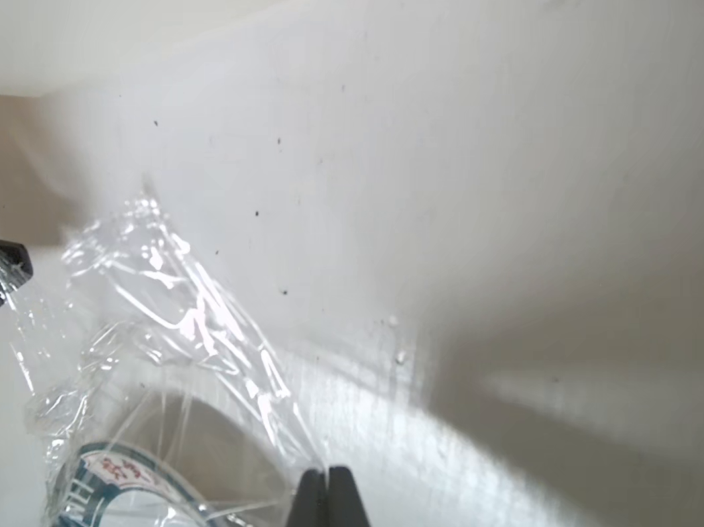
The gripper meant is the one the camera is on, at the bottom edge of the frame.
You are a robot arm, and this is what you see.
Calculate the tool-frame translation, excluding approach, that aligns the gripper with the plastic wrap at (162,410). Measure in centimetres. Left: 5.7 centimetres; down: 3.5 centimetres
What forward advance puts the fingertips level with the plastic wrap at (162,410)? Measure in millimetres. Roughly 56 millimetres
